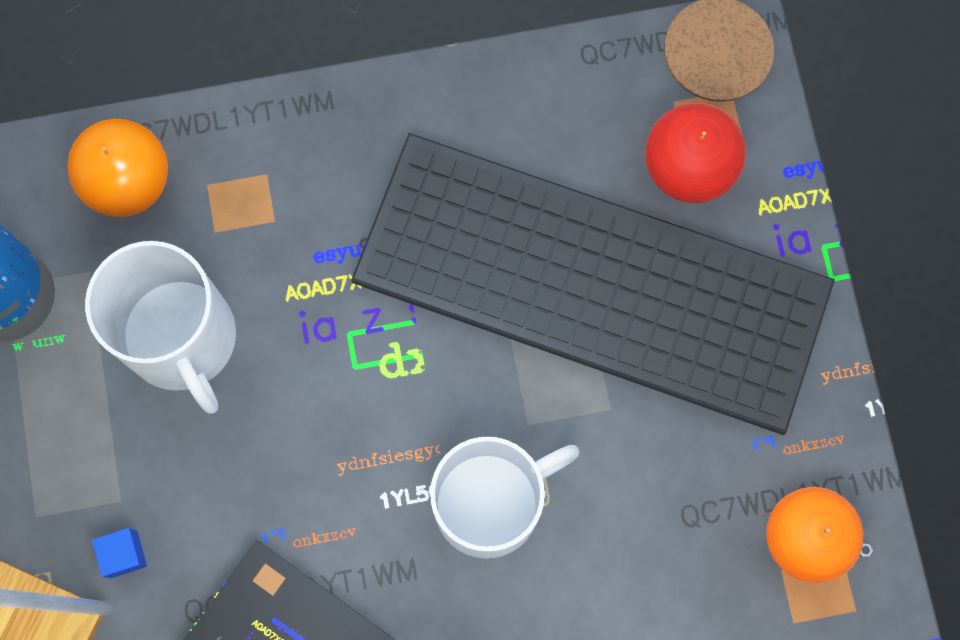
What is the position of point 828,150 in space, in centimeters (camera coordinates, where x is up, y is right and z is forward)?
(22.4, 46.1, 195.3)

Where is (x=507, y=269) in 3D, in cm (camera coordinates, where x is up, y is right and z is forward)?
(4.0, 2.2, 115.7)

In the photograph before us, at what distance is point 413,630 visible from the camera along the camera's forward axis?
1.114 m

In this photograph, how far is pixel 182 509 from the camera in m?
1.133

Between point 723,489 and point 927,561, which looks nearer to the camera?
point 723,489

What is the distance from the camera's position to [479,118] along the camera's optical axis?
1202 millimetres

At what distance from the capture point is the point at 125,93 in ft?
6.453

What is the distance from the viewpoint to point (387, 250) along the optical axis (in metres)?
1.160

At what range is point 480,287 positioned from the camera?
1.157 meters

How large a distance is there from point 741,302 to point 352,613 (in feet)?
1.257

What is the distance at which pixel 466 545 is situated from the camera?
40.92 inches

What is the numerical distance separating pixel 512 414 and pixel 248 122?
321 millimetres

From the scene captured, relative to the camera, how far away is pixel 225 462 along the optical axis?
3.743 feet

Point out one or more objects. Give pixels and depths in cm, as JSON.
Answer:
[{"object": "keyboard", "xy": [595, 283], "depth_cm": 115.5}, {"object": "coaster", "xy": [719, 49], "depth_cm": 121.2}]

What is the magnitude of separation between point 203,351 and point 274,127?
218 mm

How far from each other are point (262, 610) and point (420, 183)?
35.2 centimetres

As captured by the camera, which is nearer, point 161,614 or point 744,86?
point 161,614
